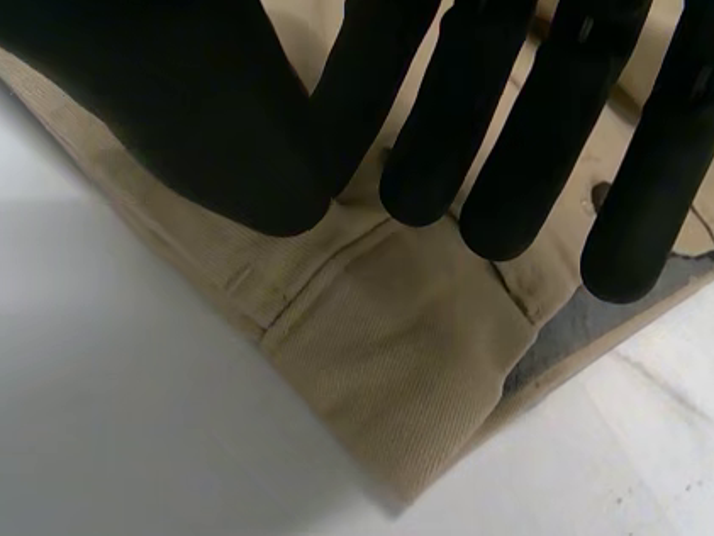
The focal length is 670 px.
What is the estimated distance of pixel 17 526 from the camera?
10.5 cm

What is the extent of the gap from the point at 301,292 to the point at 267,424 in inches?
1.22

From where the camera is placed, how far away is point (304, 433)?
0.132 m

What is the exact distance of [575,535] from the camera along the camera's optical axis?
151mm

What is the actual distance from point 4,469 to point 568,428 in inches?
4.97

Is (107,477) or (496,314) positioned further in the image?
(496,314)

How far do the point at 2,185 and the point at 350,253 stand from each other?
7.1 cm

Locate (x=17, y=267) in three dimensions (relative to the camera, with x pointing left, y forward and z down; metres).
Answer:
(0.061, 0.125, 0.000)

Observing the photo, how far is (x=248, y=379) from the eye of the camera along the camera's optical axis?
132mm

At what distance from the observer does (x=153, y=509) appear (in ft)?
0.370

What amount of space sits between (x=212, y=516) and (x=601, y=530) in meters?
0.094

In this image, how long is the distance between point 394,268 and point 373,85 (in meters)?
0.047

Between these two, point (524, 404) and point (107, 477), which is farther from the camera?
point (524, 404)

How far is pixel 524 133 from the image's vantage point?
12.4cm

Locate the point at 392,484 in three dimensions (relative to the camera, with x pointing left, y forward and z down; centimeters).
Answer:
(-0.7, 13.5, 4.4)

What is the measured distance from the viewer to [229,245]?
0.473 feet

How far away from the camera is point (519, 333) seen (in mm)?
174

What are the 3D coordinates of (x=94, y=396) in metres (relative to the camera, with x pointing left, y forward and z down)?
(0.045, 0.118, 0.022)

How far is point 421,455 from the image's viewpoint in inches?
5.54

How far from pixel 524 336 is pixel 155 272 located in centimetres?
9.5
